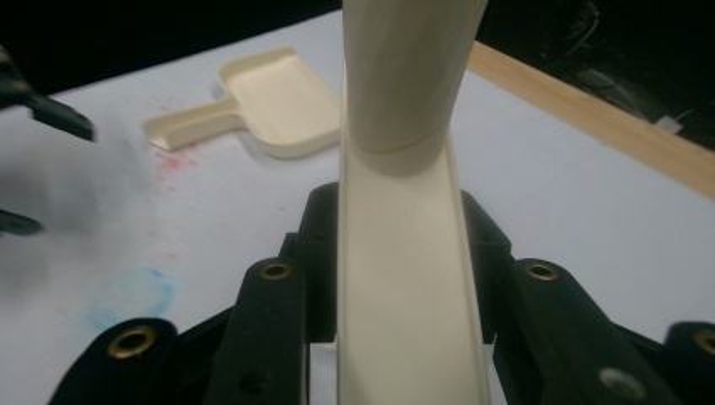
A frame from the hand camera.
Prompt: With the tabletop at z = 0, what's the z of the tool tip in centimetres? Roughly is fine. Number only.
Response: 13

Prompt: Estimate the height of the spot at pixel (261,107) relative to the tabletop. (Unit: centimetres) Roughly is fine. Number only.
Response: 0

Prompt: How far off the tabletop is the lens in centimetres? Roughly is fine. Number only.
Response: 22

